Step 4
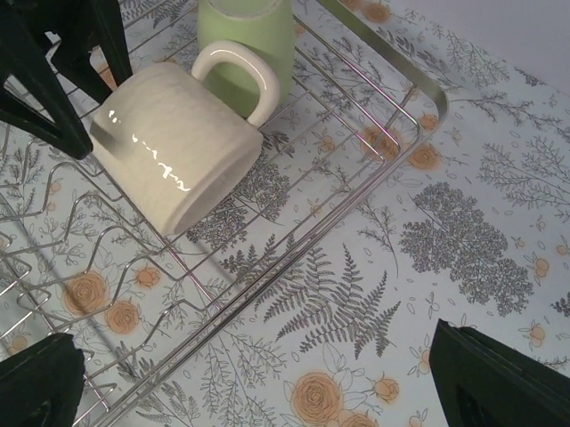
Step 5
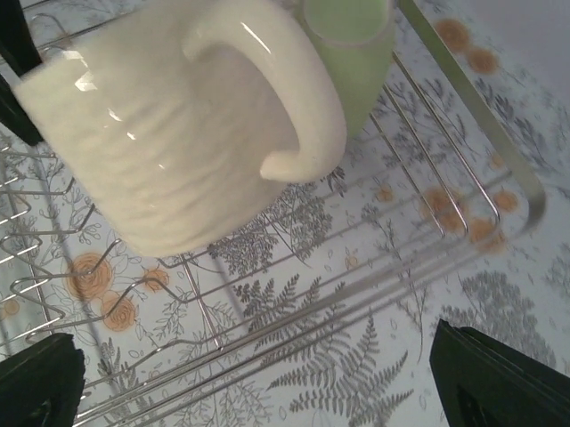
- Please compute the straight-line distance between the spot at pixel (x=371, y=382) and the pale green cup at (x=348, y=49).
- The distance separating the spot at pixel (x=371, y=382) and the pale green cup at (x=348, y=49) is roughly 23.8 cm.
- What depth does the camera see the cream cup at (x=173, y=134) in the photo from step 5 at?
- The distance from the camera to the cream cup at (x=173, y=134) in the photo from step 5 is 12.5 cm.
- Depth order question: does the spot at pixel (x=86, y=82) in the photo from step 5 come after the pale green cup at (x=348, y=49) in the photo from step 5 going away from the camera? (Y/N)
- N.
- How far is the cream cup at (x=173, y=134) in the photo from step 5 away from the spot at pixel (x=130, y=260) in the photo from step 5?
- Between the cream cup at (x=173, y=134) in the photo from step 5 and the spot at pixel (x=130, y=260) in the photo from step 5, the distance is 21.6 cm.
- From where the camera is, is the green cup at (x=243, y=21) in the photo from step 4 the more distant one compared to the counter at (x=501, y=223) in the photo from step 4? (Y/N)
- N.
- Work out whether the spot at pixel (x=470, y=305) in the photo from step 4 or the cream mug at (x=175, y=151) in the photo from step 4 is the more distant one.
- Looking at the spot at pixel (x=470, y=305) in the photo from step 4 and the cream mug at (x=175, y=151) in the photo from step 4, the one further back is the spot at pixel (x=470, y=305) in the photo from step 4.
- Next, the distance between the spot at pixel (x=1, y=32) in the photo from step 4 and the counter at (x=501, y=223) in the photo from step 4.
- The counter at (x=501, y=223) in the photo from step 4 lies at a distance from the spot at pixel (x=1, y=32) in the photo from step 4 of about 39.4 cm.
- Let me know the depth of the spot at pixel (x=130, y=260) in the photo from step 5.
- The spot at pixel (x=130, y=260) in the photo from step 5 is at a depth of 30.9 cm.
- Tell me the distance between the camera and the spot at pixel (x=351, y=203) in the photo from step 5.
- The camera is separated from the spot at pixel (x=351, y=203) in the photo from step 5 by 33.5 cm.
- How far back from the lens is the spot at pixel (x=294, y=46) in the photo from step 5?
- The camera depth at the spot at pixel (x=294, y=46) in the photo from step 5 is 10.5 cm.
